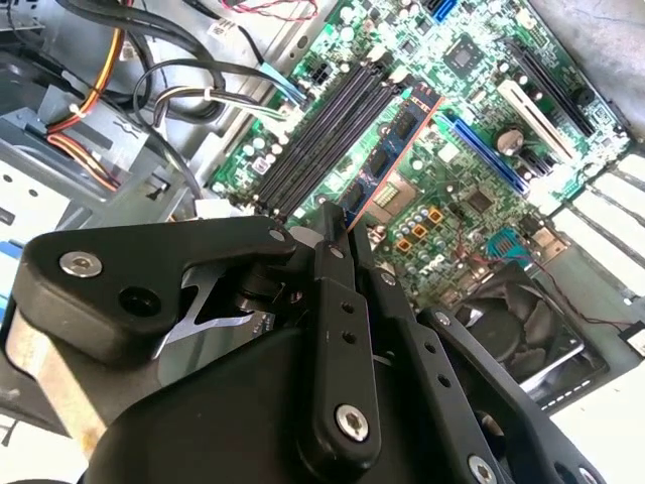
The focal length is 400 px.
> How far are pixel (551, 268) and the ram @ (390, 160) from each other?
236 millimetres
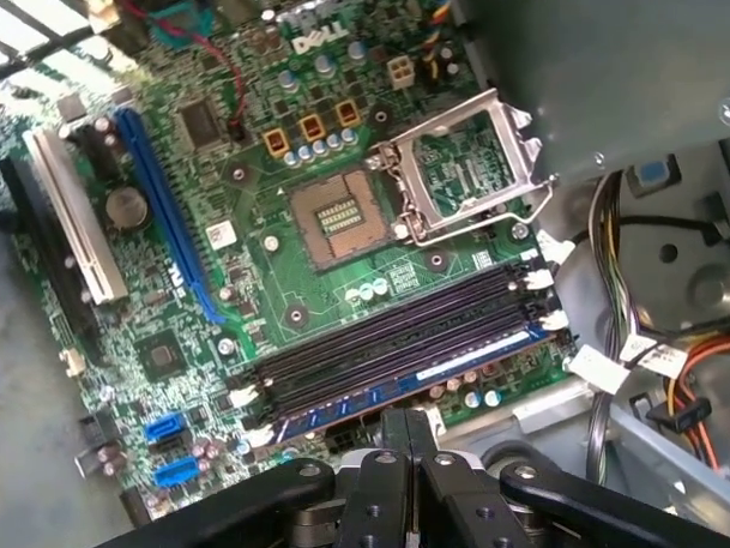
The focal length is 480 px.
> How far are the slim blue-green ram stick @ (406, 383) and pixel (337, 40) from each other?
167 millimetres
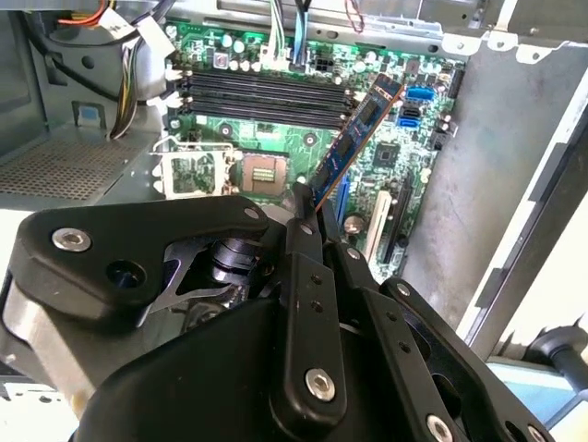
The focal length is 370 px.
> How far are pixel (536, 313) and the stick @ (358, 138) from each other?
463 millimetres
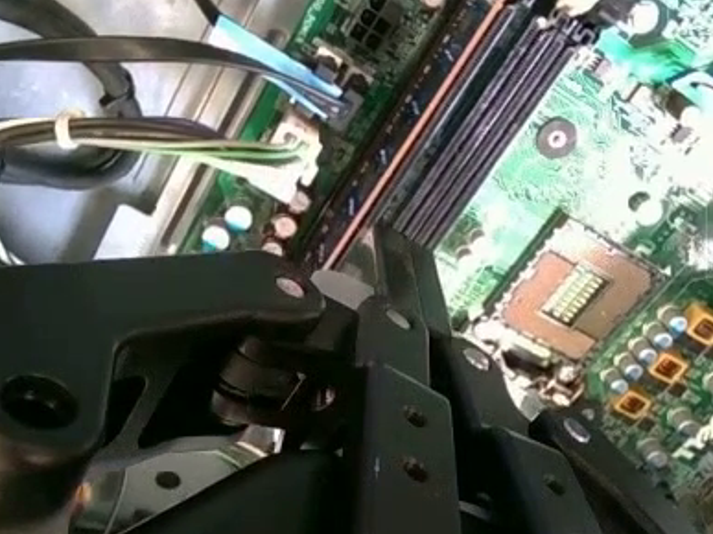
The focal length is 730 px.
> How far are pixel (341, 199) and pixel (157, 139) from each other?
58 millimetres
